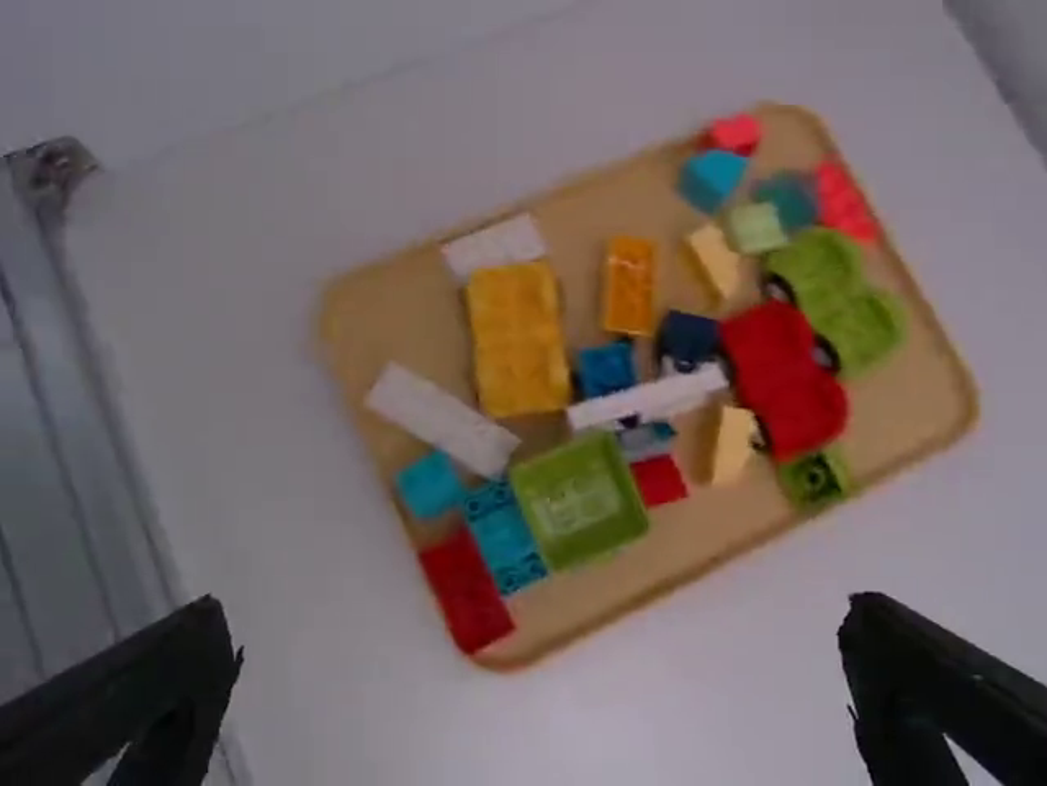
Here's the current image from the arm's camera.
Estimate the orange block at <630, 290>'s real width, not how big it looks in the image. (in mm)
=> 36
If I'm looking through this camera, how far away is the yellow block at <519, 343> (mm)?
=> 392
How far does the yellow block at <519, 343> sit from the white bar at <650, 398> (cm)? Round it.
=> 9
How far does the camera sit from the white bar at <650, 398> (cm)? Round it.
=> 38
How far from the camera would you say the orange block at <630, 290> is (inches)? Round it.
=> 16
